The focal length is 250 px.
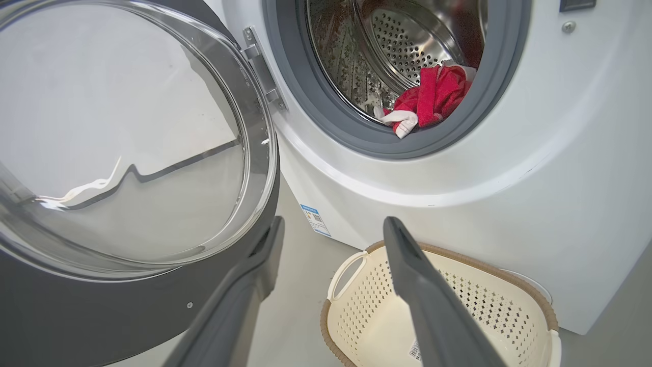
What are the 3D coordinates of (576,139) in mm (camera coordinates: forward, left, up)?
(202, -217, 38)

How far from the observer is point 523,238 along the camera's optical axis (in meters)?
0.294

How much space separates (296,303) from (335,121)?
1.332 feet

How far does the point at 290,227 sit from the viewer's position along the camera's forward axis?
771 mm

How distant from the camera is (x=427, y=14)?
51.3cm

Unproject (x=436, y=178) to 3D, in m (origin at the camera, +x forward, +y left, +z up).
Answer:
(0.343, -0.157, 0.007)

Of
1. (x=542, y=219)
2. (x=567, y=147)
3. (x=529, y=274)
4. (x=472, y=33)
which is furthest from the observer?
(x=472, y=33)

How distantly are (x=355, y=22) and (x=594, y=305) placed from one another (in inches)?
25.04

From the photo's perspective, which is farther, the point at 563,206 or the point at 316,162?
the point at 316,162

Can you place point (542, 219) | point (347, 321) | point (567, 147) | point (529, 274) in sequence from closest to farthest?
point (567, 147) < point (542, 219) < point (529, 274) < point (347, 321)

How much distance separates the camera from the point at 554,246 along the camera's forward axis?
0.274 m

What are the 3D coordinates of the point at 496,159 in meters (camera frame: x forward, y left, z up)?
(0.272, -0.194, 0.027)

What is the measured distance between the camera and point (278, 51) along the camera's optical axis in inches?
14.98

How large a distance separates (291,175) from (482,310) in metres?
0.438

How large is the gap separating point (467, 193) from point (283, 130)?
1.110ft

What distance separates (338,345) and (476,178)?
0.314 meters

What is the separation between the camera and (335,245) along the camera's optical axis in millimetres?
654

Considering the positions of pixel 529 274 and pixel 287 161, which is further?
pixel 287 161

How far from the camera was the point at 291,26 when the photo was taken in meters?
0.369

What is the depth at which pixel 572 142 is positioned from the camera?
204 mm

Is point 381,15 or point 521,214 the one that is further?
point 381,15

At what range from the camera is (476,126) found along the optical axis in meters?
0.271

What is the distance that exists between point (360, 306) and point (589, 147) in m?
0.383
